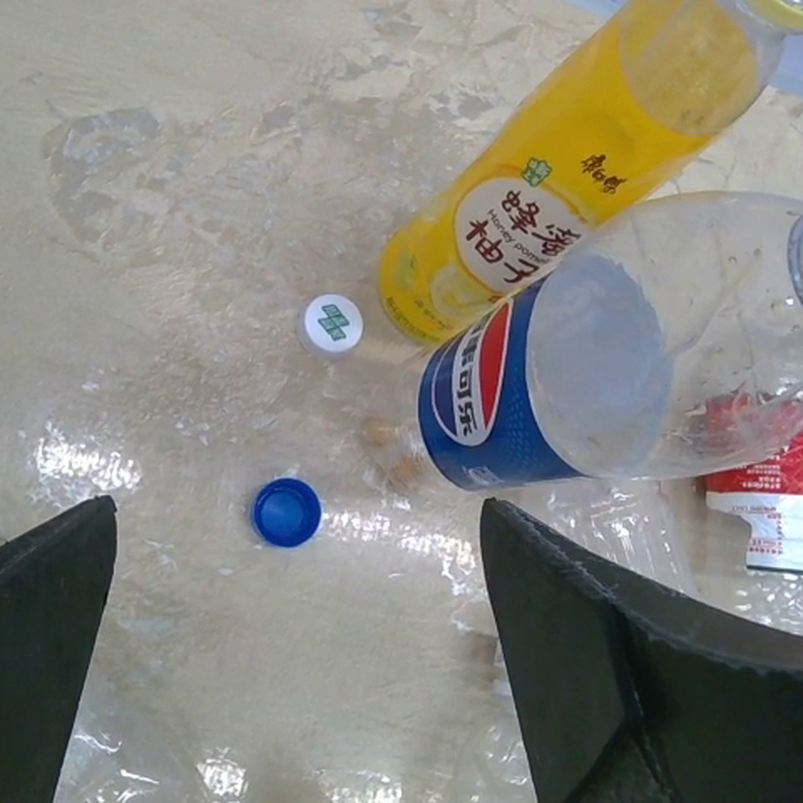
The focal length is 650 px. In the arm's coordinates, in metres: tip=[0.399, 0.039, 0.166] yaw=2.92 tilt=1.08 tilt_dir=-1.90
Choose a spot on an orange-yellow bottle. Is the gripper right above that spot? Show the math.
Orange-yellow bottle: at (673, 71)
Spot straight below the gripper: (237, 536)
Gap right in the image ~ 0.087 m
Gap up in the image ~ 0.108 m
Image right, in the arm's axes = (cos(yaw), sin(yaw)) = (cos(2.92), sin(2.92)) = (-0.976, 0.220)
Image up, in the arm's axes = (-sin(yaw), cos(yaw)) = (-0.220, -0.976)
Move = gap right * image right + gap up * image up = 0.087 * (-0.976, 0.220) + 0.108 * (-0.220, -0.976) = (-0.109, -0.086) m
New position = tip + move = (0.399, 0.039) + (-0.109, -0.086) = (0.290, -0.047) m
Length of the move = sqrt((-0.109)**2 + (-0.086)**2) = 0.139 m
Lined up (within 0.02 m)? 0.139 >= 0.02, so no
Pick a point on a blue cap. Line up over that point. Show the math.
Blue cap: at (285, 514)
Spot straight below the gripper: (237, 536)
Gap right in the image ~ 0.021 m
Gap up in the image ~ 0.010 m
Image right, in the arm's axes = (cos(yaw), sin(yaw)) = (cos(2.92), sin(2.92)) = (-0.976, 0.220)
Image up, in the arm's axes = (-sin(yaw), cos(yaw)) = (-0.220, -0.976)
Move = gap right * image right + gap up * image up = 0.021 * (-0.976, 0.220) + 0.010 * (-0.220, -0.976) = (-0.023, -0.005) m
New position = tip + move = (0.399, 0.039) + (-0.023, -0.005) = (0.376, 0.034) m
Length of the move = sqrt((-0.023)**2 + (-0.005)**2) = 0.024 m
Lined up already (within 0.02 m)? 0.024 >= 0.02, so no
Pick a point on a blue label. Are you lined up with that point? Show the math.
Blue label: at (482, 435)
Spot straight below the gripper: (237, 536)
Gap right in the image ~ 0.067 m
Gap up in the image ~ 0.029 m
Image right, in the arm's axes = (cos(yaw), sin(yaw)) = (cos(2.92), sin(2.92)) = (-0.976, 0.220)
Image up, in the arm's axes = (-sin(yaw), cos(yaw)) = (-0.220, -0.976)
Move = gap right * image right + gap up * image up = 0.067 * (-0.976, 0.220) + 0.029 * (-0.220, -0.976) = (-0.072, -0.014) m
New position = tip + move = (0.399, 0.039) + (-0.072, -0.014) = (0.327, 0.025) m
Length of the move = sqrt((-0.072)**2 + (-0.014)**2) = 0.073 m
Lined up (within 0.02 m)? 0.073 >= 0.02, so no
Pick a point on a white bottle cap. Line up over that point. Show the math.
White bottle cap: at (330, 322)
Spot straight below the gripper: (237, 536)
Gap right in the image ~ 0.038 m
Gap up in the image ~ 0.099 m
Image right, in the arm's axes = (cos(yaw), sin(yaw)) = (cos(2.92), sin(2.92)) = (-0.976, 0.220)
Image up, in the arm's axes = (-sin(yaw), cos(yaw)) = (-0.220, -0.976)
Move = gap right * image right + gap up * image up = 0.038 * (-0.976, 0.220) + 0.099 * (-0.220, -0.976) = (-0.059, -0.088) m
New position = tip + move = (0.399, 0.039) + (-0.059, -0.088) = (0.340, -0.049) m
Length of the move = sqrt((-0.059)**2 + (-0.088)**2) = 0.106 m
Lined up already (within 0.02 m)? 0.106 >= 0.02, so no
